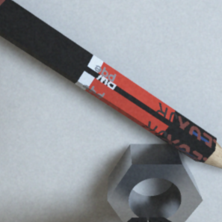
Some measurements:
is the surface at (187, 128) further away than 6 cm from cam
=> Yes
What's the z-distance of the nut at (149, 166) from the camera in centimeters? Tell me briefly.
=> About 9.6 cm from the camera.
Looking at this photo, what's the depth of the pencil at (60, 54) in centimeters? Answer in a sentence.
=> It's about 8.9 cm away.
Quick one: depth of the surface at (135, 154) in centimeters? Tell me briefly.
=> About 10.2 cm.
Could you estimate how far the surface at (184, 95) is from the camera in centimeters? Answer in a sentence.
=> The camera is 10.3 cm from the surface at (184, 95).
